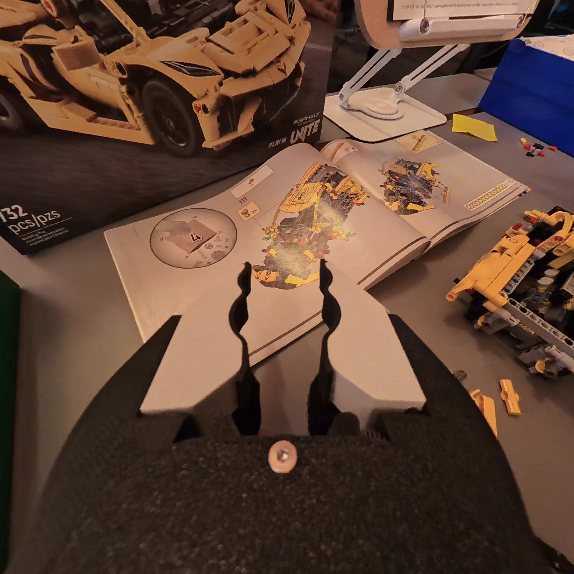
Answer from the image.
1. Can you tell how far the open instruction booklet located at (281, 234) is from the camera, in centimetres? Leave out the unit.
25.3
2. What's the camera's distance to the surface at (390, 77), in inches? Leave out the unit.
83.8
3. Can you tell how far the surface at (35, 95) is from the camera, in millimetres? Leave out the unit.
168
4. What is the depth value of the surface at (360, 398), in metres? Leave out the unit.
0.065
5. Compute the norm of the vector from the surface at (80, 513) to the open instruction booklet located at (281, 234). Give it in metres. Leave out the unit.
0.230
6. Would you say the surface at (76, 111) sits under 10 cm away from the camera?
No.
